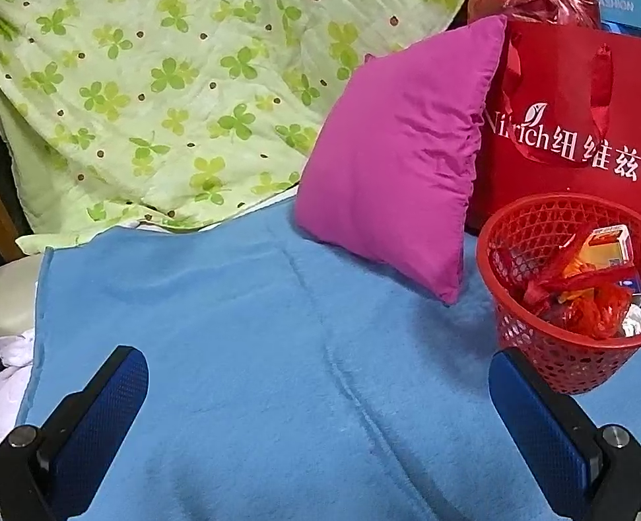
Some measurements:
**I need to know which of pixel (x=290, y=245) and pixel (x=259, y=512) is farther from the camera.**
Pixel (x=290, y=245)

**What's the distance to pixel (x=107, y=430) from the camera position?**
Approximately 90 mm

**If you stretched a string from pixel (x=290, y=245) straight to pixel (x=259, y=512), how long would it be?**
Approximately 461 mm

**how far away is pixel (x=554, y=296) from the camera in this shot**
Approximately 364 mm

